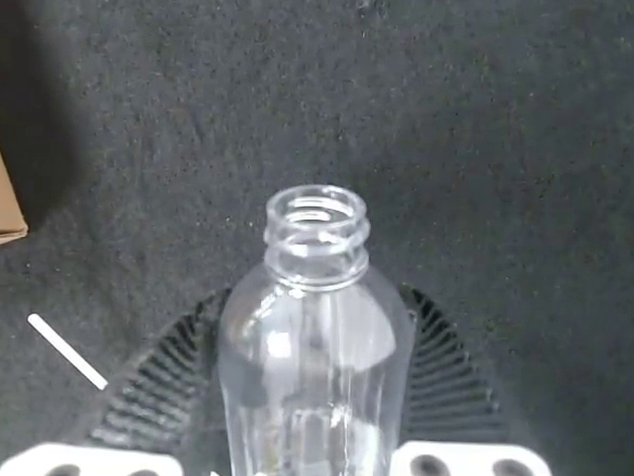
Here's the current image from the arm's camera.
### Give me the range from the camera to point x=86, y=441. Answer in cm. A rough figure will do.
8 centimeters

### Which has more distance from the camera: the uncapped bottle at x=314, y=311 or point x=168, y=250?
Point x=168, y=250

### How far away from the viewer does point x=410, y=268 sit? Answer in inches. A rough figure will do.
7 inches

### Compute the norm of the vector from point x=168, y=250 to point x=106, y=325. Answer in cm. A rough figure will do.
4 centimeters

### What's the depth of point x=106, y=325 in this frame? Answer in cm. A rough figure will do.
18 centimeters

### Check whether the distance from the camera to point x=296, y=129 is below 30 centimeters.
Yes

